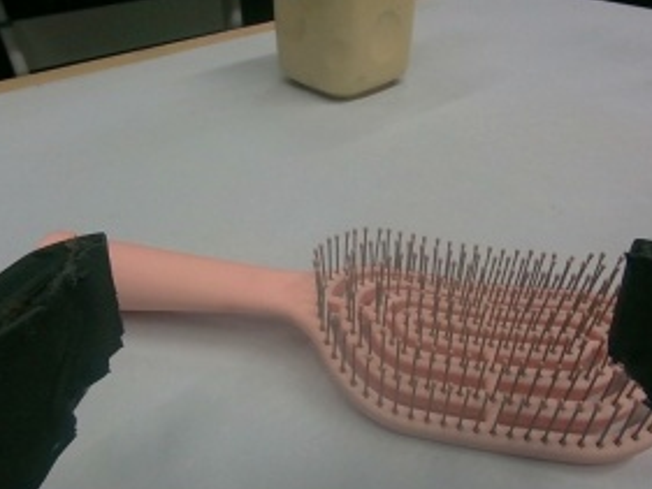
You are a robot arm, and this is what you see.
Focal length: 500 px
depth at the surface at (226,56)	44 cm
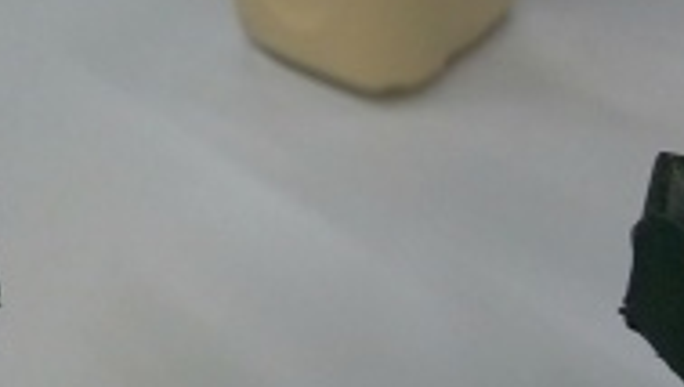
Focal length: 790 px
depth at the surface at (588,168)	24 cm
